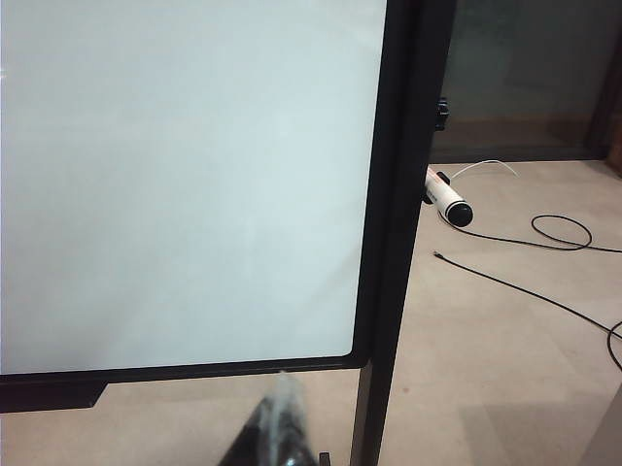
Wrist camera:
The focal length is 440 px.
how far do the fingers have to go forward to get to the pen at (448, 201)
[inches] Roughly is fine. 7
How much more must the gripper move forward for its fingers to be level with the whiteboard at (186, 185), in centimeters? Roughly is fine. 21
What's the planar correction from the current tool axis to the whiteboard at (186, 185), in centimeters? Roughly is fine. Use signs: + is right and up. -8, -5
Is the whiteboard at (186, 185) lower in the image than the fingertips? no
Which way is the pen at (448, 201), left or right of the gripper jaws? right
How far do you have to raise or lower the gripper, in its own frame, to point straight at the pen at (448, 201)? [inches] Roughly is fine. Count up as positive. -2
